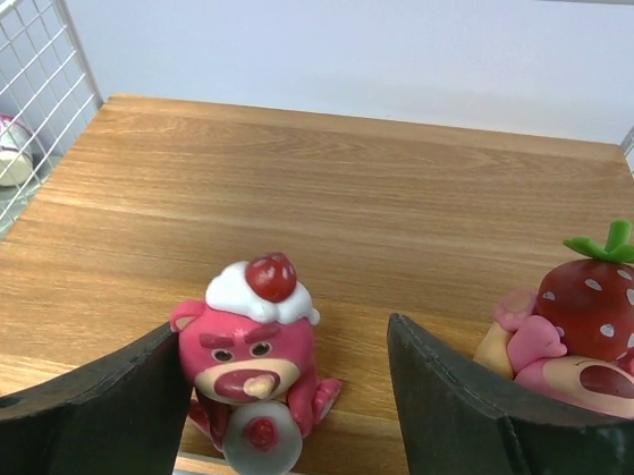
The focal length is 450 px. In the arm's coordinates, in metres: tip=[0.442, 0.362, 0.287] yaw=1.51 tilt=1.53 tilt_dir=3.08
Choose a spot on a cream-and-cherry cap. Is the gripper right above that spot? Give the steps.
Cream-and-cherry cap: pixel (262, 290)
Spot straight below the gripper: (291, 325)
Offset right in the picture ≈ -0.006 m
Offset up in the picture ≈ -0.007 m, ignoring height (the point only appears above the landing spot because of the viewpoint)
Picture right, in the arm's axes = (cos(yaw), sin(yaw)) = (cos(1.51), sin(1.51)) = (0.061, 0.998)
Picture up, in the arm's axes = (-sin(yaw), cos(yaw)) = (-0.998, 0.061)
Move = offset right * picture right + offset up * picture up = -0.006 * (0.061, 0.998) + (-0.007) * (-0.998, 0.061) = (0.007, -0.006) m
Target = tip + move = (0.442, 0.362) + (0.007, -0.006) = (0.449, 0.356) m
Distance to move = sqrt(0.007^2 + (-0.006)^2) = 0.009 m
Lined up (within 0.02 m)? 0.009 < 0.02, so yes
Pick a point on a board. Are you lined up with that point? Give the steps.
Board: pixel (368, 205)
Spot straight below the gripper: (291, 325)
Offset right in the picture ≈ 0.032 m
Offset up in the picture ≈ 0.075 m
Picture right, in the arm's axes = (cos(yaw), sin(yaw)) = (cos(1.51), sin(1.51)) = (0.061, 0.998)
Picture up, in the arm's axes = (-sin(yaw), cos(yaw)) = (-0.998, 0.061)
Move = offset right * picture right + offset up * picture up = 0.032 * (0.061, 0.998) + 0.075 * (-0.998, 0.061) = (-0.073, 0.037) m
Target = tip + move = (0.442, 0.362) + (-0.073, 0.037) = (0.369, 0.399) m
Distance to move = sqrt((-0.073)^2 + 0.037^2) = 0.082 m
Lined up (within 0.02 m)? 0.082 >= 0.02, so no
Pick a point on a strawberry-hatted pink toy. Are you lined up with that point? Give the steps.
Strawberry-hatted pink toy: pixel (588, 334)
Spot straight below the gripper: (291, 325)
Offset right in the picture ≈ 0.083 m
Offset up in the picture ≈ -0.016 m
Picture right, in the arm's axes = (cos(yaw), sin(yaw)) = (cos(1.51), sin(1.51)) = (0.061, 0.998)
Picture up, in the arm's axes = (-sin(yaw), cos(yaw)) = (-0.998, 0.061)
Move = offset right * picture right + offset up * picture up = 0.083 * (0.061, 0.998) + (-0.016) * (-0.998, 0.061) = (0.021, 0.082) m
Target = tip + move = (0.442, 0.362) + (0.021, 0.082) = (0.463, 0.444) m
Distance to move = sqrt(0.021^2 + 0.082^2) = 0.085 m
Lined up (within 0.02 m)? 0.085 >= 0.02, so no
